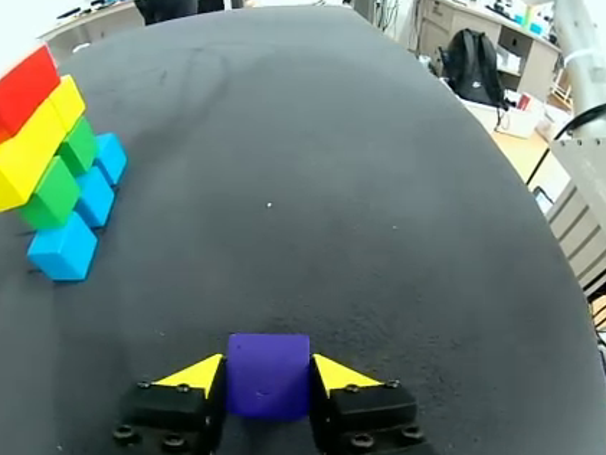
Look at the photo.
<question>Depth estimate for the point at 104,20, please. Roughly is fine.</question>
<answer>83 in.</answer>
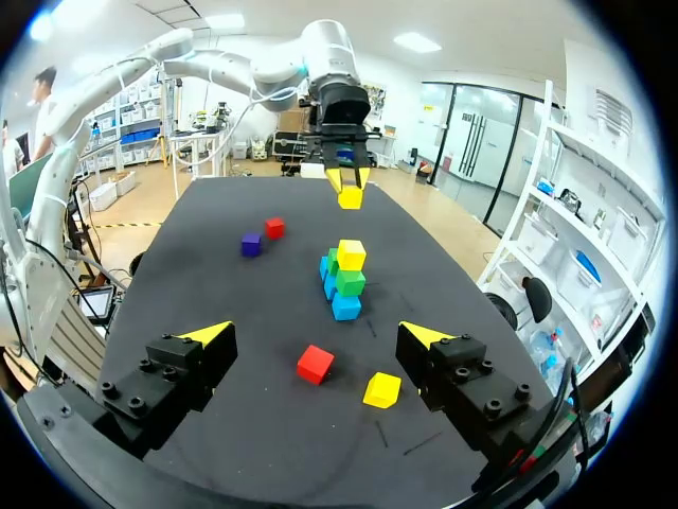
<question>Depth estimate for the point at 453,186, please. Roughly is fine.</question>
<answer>142 in.</answer>
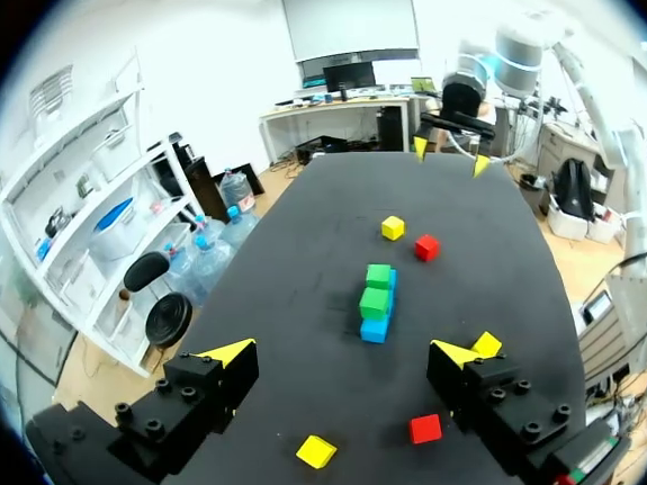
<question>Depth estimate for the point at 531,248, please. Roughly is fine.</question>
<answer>13 in.</answer>
